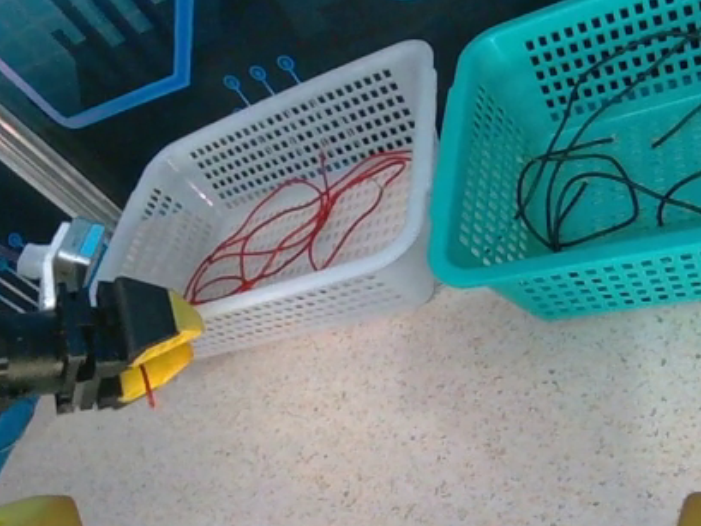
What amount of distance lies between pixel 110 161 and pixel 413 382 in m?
0.564

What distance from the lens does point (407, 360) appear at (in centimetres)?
52.8

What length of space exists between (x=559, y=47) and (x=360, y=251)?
0.243 metres

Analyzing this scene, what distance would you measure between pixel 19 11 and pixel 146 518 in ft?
1.733

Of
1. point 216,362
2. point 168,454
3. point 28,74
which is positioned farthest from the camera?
point 28,74

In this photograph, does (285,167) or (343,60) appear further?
(285,167)

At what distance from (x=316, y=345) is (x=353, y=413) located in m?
0.088

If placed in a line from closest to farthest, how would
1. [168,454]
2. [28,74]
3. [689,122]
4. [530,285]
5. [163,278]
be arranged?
1. [530,285]
2. [689,122]
3. [168,454]
4. [163,278]
5. [28,74]

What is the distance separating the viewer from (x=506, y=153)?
53.9 centimetres

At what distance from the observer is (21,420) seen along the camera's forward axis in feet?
2.577

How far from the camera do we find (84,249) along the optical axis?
489 mm

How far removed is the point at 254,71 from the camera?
69.6cm

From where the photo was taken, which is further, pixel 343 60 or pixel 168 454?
pixel 343 60

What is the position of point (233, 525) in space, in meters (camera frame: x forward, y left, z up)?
(0.518, 0.091, -0.204)

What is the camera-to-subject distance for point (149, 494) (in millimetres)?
587

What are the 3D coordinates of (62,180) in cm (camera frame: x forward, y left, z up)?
(90.2, 38.3, 10.9)

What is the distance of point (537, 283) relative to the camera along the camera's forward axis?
16.26 inches

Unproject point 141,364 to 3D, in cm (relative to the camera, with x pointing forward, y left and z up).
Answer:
(48.6, 15.1, -7.3)

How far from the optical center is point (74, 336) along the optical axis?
418mm

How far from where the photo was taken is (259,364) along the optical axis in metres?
0.616

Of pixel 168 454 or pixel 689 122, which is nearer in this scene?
pixel 689 122

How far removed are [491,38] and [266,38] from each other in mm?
228

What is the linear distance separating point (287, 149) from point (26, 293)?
0.415 m
